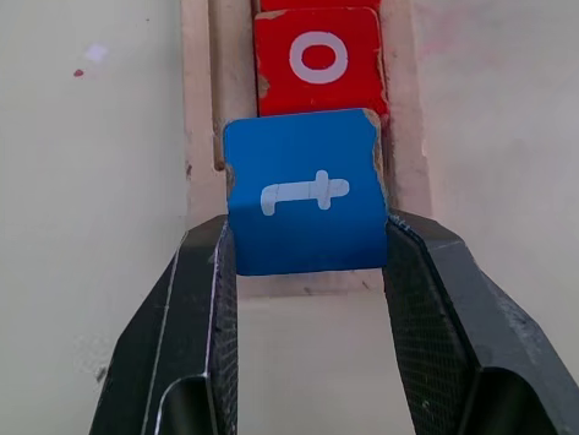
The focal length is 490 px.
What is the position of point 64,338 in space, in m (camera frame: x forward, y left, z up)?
(0.112, 0.053, -0.029)

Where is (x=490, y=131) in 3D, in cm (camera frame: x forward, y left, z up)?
(11.9, -4.9, 2.1)

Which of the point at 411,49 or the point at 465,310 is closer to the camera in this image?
the point at 465,310

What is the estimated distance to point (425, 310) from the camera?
7.2 centimetres

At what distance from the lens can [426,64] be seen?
121mm

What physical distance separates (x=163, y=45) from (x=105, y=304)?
0.066 m

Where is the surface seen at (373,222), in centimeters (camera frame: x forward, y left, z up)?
(9.2, -1.6, -0.1)

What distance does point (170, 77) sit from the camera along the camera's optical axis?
0.393ft

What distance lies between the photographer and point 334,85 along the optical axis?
0.113 metres

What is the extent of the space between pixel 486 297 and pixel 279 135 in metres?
0.048

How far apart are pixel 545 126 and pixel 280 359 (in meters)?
0.085

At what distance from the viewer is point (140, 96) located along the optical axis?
0.391 ft

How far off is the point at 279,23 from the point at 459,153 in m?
0.054

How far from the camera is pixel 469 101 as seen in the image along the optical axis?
0.120 metres

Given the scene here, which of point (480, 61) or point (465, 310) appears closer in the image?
point (465, 310)

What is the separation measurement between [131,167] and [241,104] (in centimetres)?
3.1

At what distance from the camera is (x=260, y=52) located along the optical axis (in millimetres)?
113

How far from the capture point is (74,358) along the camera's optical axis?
111 millimetres

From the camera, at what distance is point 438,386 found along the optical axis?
2.66 inches
